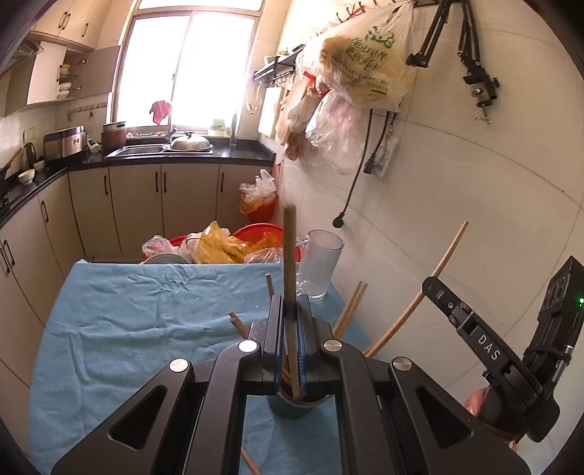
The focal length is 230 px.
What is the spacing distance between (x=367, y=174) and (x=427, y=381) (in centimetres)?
62.6

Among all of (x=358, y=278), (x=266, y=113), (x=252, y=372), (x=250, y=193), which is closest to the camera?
(x=252, y=372)

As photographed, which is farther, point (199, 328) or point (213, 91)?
point (213, 91)

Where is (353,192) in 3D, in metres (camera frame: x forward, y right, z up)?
(0.669, 0.196, 0.161)

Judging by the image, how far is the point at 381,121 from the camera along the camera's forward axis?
512 millimetres

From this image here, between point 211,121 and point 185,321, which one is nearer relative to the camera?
point 185,321

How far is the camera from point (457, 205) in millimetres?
351

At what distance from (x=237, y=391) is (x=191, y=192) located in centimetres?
141.7

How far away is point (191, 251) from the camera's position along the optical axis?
81.3 centimetres

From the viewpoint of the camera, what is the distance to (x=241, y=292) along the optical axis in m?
0.490

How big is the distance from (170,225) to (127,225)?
32.1 centimetres

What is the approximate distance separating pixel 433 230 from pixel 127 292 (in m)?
0.681

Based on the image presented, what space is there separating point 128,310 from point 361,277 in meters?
0.614

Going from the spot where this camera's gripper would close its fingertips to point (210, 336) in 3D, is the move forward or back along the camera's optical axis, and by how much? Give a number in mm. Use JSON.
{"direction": "forward", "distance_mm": 240}

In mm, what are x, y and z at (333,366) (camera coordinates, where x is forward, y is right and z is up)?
(72, 16, -45)

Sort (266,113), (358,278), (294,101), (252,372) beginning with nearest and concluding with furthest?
(252,372) < (358,278) < (294,101) < (266,113)

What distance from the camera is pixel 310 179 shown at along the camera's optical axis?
3.036 feet

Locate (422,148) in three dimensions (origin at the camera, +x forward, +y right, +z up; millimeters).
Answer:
(415, 300, 218)

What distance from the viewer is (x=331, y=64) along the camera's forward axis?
0.383 meters

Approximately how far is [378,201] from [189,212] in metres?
1.192

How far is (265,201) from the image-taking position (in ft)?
4.062

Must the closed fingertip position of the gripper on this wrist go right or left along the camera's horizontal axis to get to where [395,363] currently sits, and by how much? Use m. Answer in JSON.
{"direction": "right", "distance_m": 0.037}

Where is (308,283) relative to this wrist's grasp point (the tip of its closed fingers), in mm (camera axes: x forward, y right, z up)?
(370, 42, -55)

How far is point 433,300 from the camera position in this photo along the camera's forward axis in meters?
0.164

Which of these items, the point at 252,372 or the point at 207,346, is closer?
the point at 252,372

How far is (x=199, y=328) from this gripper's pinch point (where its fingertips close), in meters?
0.325

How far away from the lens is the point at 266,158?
1.372 m
